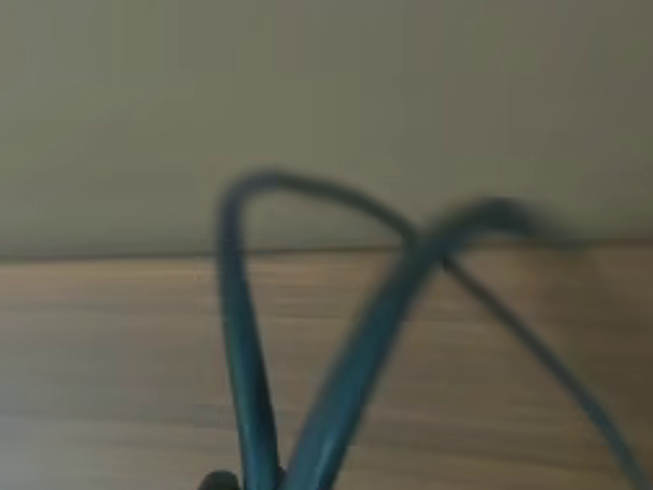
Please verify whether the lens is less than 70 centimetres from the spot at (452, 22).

Yes.

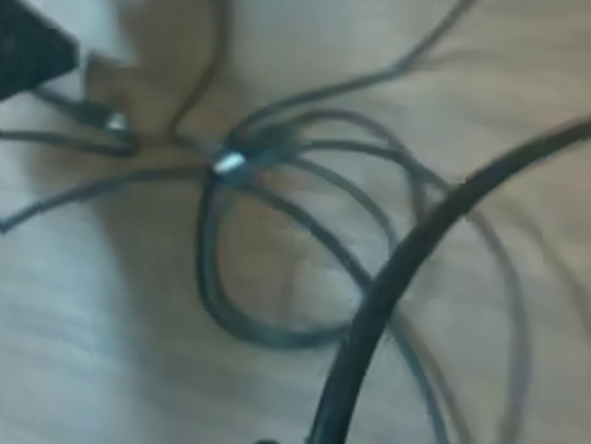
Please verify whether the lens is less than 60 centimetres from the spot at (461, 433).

Yes.

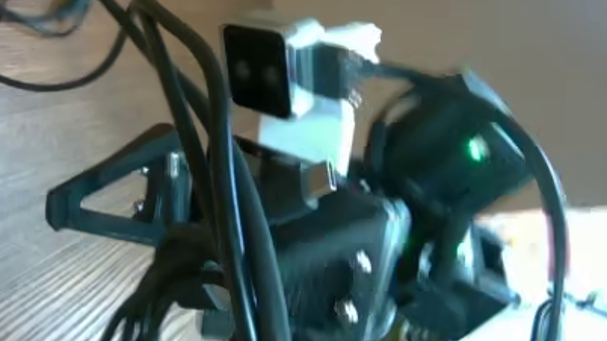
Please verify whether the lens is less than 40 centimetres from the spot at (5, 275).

Yes.

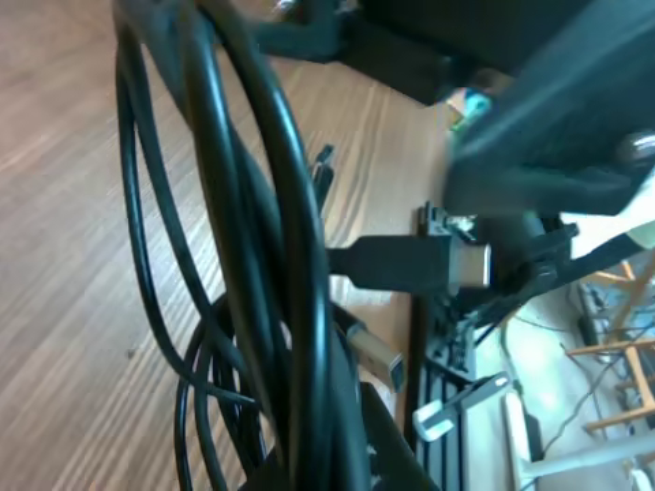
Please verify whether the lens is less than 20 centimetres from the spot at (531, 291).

No.

